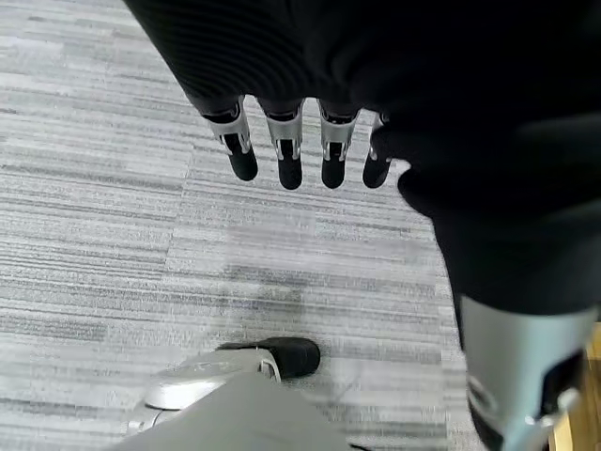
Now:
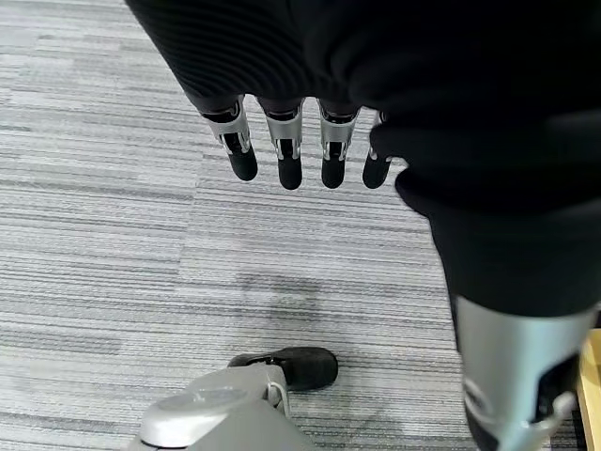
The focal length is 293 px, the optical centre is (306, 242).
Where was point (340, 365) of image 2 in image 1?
[322, 354]
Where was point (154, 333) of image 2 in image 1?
[140, 320]
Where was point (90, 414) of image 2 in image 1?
[73, 399]
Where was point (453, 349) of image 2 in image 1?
[430, 341]
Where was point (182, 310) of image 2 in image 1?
[169, 299]
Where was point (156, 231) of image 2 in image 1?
[144, 220]
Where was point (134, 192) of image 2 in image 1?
[123, 180]
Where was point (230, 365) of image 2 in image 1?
[216, 353]
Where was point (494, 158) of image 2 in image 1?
on the gripper
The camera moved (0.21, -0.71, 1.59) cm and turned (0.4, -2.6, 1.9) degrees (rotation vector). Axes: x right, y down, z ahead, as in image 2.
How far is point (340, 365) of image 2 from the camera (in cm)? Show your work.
In image 1: (322, 354)
Lens distortion: small
Corrected for the turn = (322, 354) rotated by (-0.4, 2.6, -1.9) degrees = (339, 356)
Parallax in y = 356 - 365 = -9 px, too small to triangulate
Estimated depth ≈ 51.3 cm
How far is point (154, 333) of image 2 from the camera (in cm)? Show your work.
In image 1: (140, 320)
Lens distortion: small
Corrected for the turn = (140, 320) rotated by (-0.4, 2.6, -1.9) degrees = (159, 325)
Parallax in y = 325 - 333 = -8 px, too small to triangulate
Estimated depth ≈ 51.0 cm
